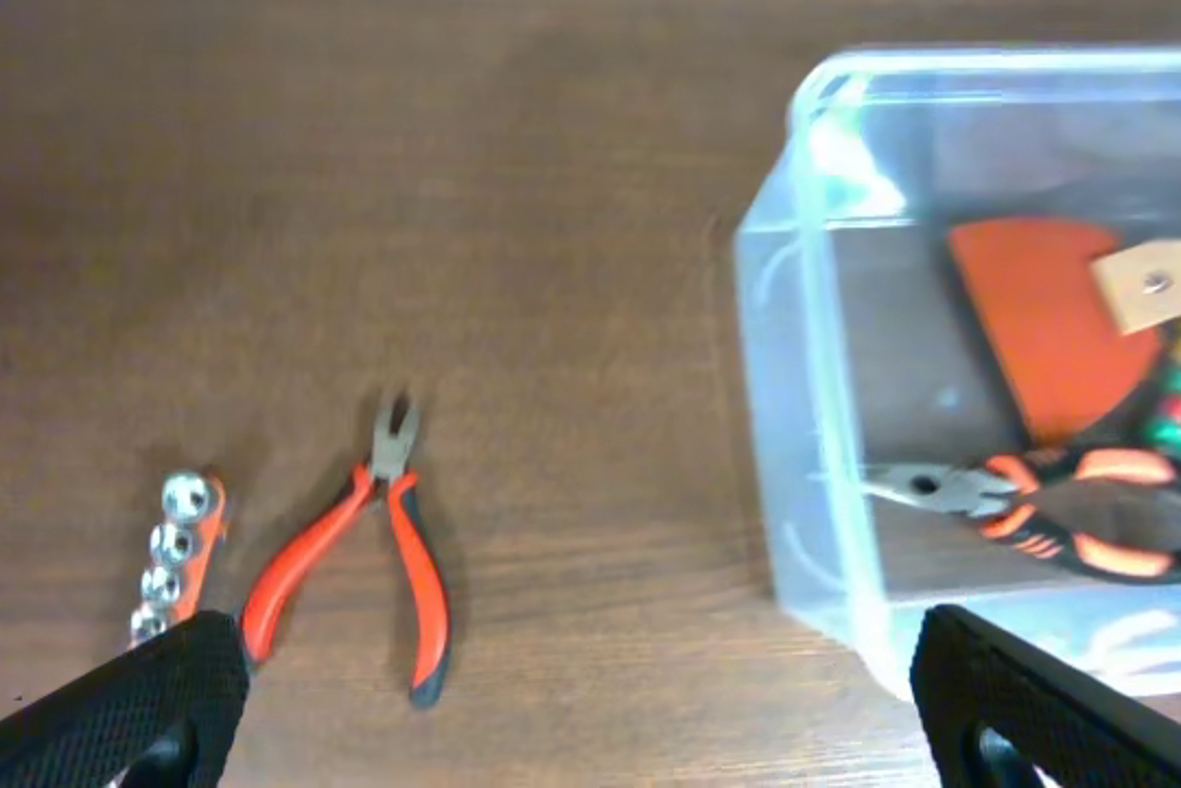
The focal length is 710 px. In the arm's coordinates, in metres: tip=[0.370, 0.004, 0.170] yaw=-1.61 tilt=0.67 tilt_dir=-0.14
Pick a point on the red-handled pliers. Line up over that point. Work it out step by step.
Red-handled pliers: pixel (386, 471)
Where the gripper would land: (541, 584)
Gap right in the picture ≈ -0.059 m
Gap up in the picture ≈ 0.041 m
Picture right, in the arm's axes = (cos(yaw), sin(yaw)) = (cos(-1.61), sin(-1.61)) = (-0.039, -0.999)
Picture up, in the arm's axes = (-sin(yaw), cos(yaw)) = (0.999, -0.039)
Move = gap right × picture right + gap up × picture up = -0.059 × (-0.039, -0.999) + 0.041 × (0.999, -0.039) = (0.043, 0.057) m
New position = tip + move = (0.370, 0.004) + (0.043, 0.057) = (0.413, 0.061) m
Distance to move = √(0.043² + 0.057²) = 0.071 m
Lined up before moving (within 0.02 m)? 0.071 ≥ 0.02, so no
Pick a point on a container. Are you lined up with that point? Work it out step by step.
Container: pixel (1123, 138)
Where the gripper would land: (541, 584)
Gap right in the picture ≈ 0.207 m
Gap up in the picture ≈ 0.159 m
Picture right, in the arm's axes = (cos(yaw), sin(yaw)) = (cos(-1.61), sin(-1.61)) = (-0.039, -0.999)
Picture up, in the arm's axes = (-sin(yaw), cos(yaw)) = (0.999, -0.039)
Move = gap right × picture right + gap up × picture up = 0.207 × (-0.039, -0.999) + 0.159 × (0.999, -0.039) = (0.151, -0.213) m
New position = tip + move = (0.370, 0.004) + (0.151, -0.213) = (0.521, -0.209) m
Distance to move = √(0.151² + (-0.213)²) = 0.261 m
Lined up (within 0.02 m)? 0.261 ≥ 0.02, so no
